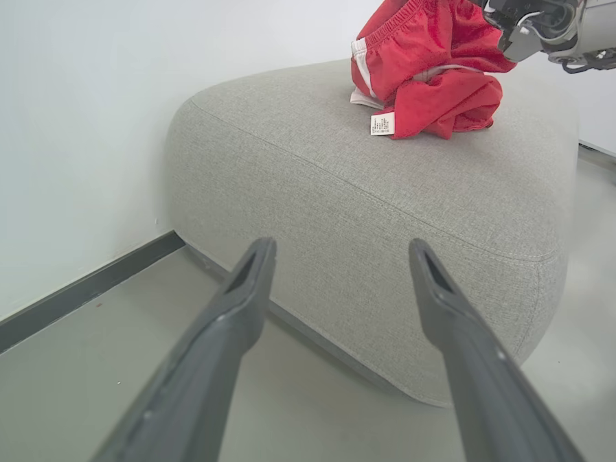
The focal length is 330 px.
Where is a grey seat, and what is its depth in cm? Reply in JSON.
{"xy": [378, 195], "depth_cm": 36.0}
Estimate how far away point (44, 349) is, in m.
0.472
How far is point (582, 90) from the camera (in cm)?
144.1
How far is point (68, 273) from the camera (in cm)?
51.1
